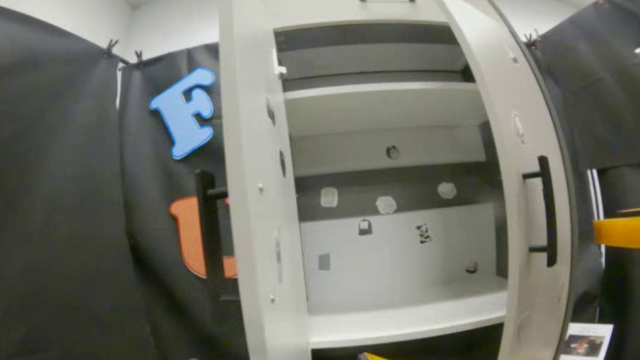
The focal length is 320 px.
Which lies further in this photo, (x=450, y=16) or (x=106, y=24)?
(x=106, y=24)

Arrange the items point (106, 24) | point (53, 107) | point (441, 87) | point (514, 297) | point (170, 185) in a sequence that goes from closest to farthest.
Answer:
point (514, 297) < point (441, 87) < point (53, 107) < point (170, 185) < point (106, 24)

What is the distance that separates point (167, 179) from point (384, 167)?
2.446 feet

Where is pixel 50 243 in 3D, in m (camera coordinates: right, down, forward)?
(-0.711, 0.162, 0.577)

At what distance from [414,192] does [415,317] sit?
348mm

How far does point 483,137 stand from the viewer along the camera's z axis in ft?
2.408

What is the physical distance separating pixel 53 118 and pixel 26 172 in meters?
0.217

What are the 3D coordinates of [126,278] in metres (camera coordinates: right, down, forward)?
(-0.637, 0.353, 0.827)

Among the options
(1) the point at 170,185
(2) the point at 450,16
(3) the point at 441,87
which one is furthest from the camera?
(1) the point at 170,185

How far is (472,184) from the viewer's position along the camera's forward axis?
28.93 inches

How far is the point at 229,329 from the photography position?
3.066ft

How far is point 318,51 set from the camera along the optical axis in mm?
615

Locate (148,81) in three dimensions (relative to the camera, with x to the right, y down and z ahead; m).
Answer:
(-0.662, -0.479, 1.055)

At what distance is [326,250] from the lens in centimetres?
71.9

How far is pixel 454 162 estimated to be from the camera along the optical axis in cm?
74.4

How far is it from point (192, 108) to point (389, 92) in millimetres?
792

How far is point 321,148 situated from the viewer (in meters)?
0.754

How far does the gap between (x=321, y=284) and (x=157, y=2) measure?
214.8 cm

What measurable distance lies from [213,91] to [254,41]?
836mm

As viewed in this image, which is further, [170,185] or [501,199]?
[170,185]

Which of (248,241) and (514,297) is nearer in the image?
(248,241)

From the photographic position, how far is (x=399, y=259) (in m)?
0.711

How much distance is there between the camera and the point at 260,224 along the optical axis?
225 millimetres
